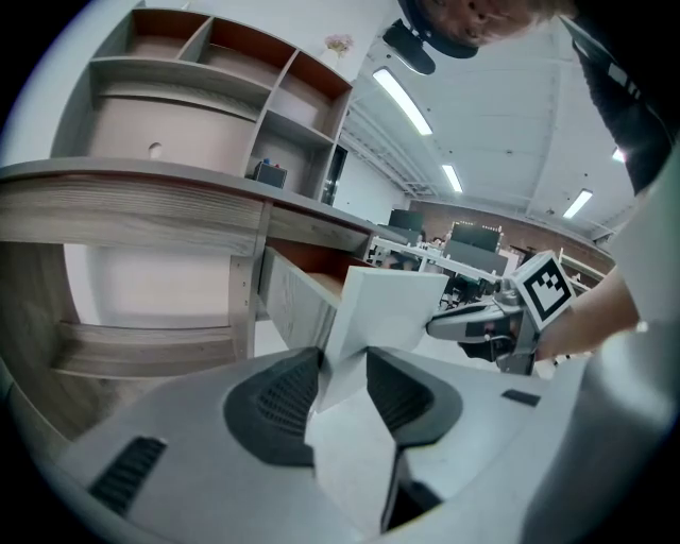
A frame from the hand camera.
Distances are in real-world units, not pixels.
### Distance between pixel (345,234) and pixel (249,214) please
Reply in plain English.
Around 16.5 cm, point to point.

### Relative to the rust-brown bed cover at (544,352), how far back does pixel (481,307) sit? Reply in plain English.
This photo doesn't show any rust-brown bed cover.

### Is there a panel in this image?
yes

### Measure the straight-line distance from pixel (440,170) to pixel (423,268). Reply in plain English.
roughly 262.7 cm

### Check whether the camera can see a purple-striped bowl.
no

